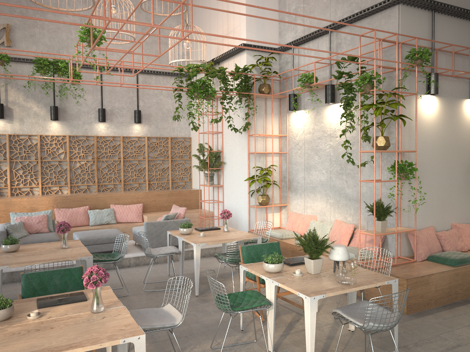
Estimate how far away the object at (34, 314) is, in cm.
346.4
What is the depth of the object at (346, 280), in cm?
428.2
